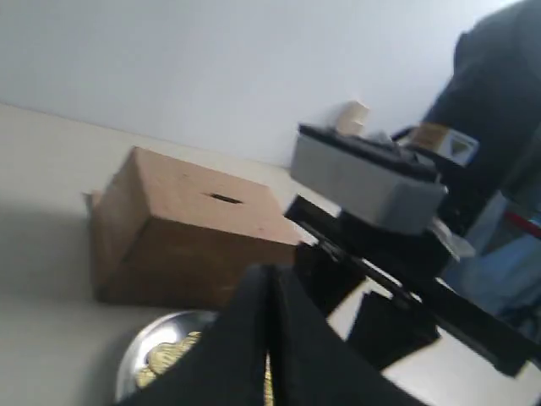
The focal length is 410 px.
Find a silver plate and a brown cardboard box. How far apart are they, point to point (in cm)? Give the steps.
Silver plate: pixel (172, 327), depth: about 40.1 cm
Brown cardboard box: pixel (179, 227), depth: about 38.1 cm
Gap in the image plane: about 9.8 cm
Depth gap = 40.1 - 38.1 = 2.0 cm
Distance = sqrt(gap in the image plane^2 + depth gap^2) = sqrt(9.8^2 + 2.0^2) = 10.0 cm
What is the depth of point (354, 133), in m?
1.05
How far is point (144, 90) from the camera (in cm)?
72.3
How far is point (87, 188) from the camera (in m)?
0.55
